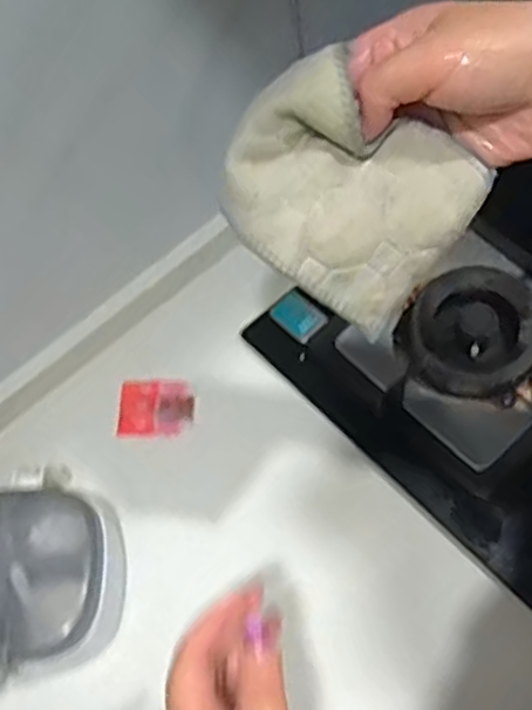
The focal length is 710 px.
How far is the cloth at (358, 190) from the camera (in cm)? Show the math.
Edges: (250, 103), (446, 255)
Real span ≈ 11.9 cm
Span in pixels = √((446 − 250)² + (255 − 103)²) = 248 px
Distance from the camera = focal length × real span ÷ span in pixels = 710 × 11.9 ÷ 248 = 34.1 cm
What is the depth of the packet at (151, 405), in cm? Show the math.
Edges: (118, 409), (194, 409)
Real span ≈ 7.2 cm
Span in pixels = 194 − 118 = 76 px
Distance from the camera = focal length × real span ÷ span in pixels = 710 × 7.2 ÷ 76 = 67.3 cm
